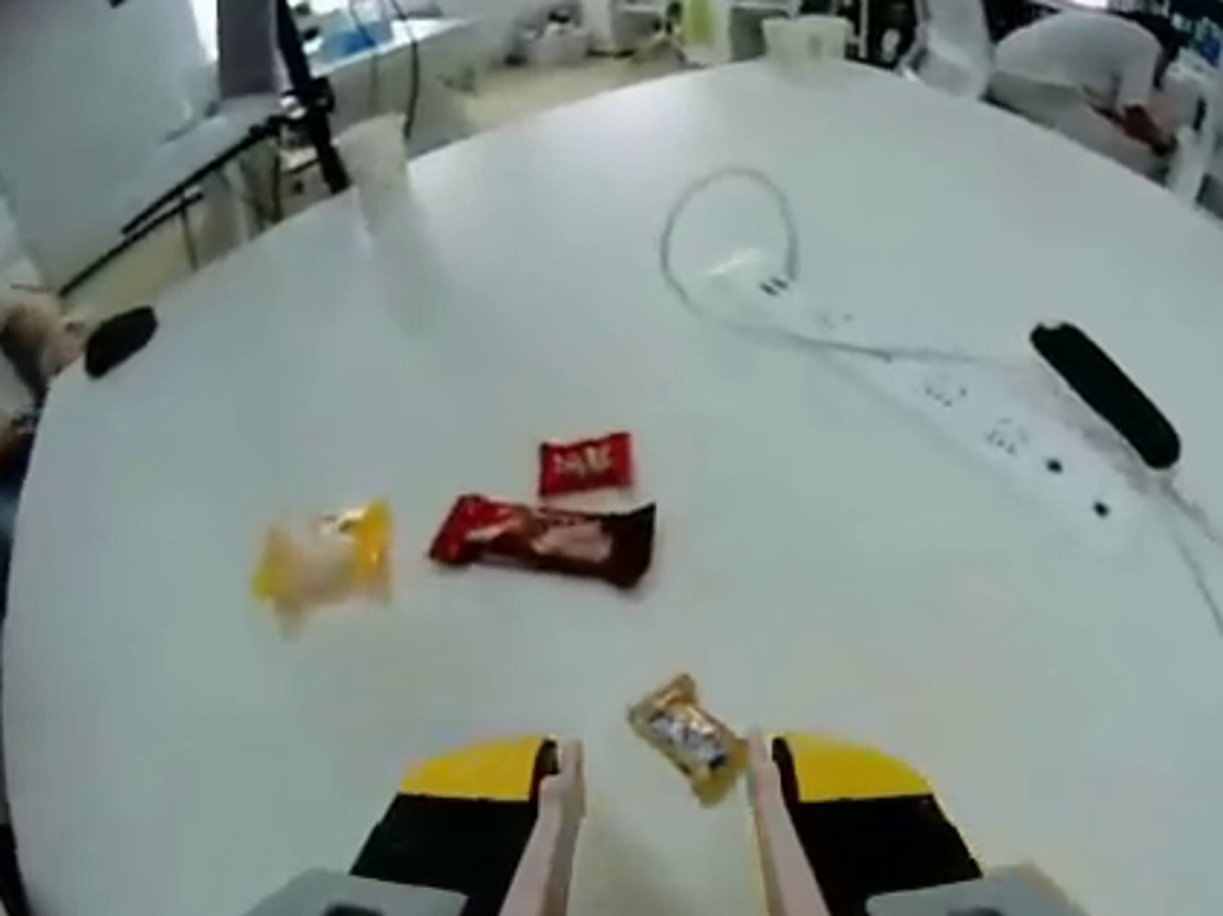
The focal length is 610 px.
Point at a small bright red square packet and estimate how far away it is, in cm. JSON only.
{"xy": [594, 463], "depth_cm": 27.2}
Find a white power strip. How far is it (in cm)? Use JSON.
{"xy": [961, 403], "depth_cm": 29.6}
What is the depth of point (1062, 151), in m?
0.562
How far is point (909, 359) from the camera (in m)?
0.320
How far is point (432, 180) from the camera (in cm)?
55.3
